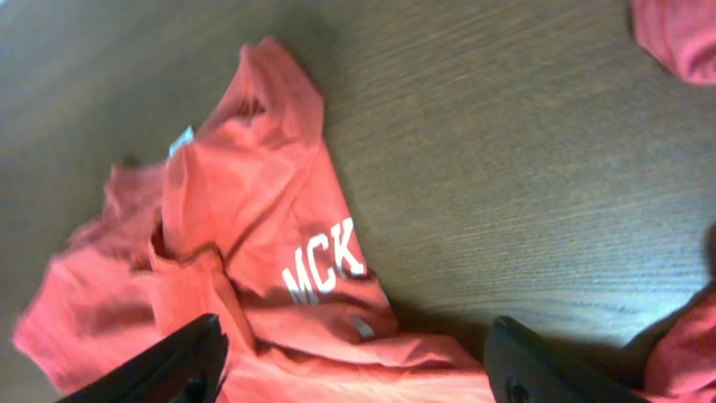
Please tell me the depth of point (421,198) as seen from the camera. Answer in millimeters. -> approximately 254 mm
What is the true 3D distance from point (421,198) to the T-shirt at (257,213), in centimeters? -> approximately 12.4 cm
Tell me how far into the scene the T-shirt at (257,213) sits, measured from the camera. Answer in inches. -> approximately 11.0 in
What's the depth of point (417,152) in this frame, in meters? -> approximately 0.250 m
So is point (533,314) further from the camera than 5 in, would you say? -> yes
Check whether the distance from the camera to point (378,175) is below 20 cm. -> no
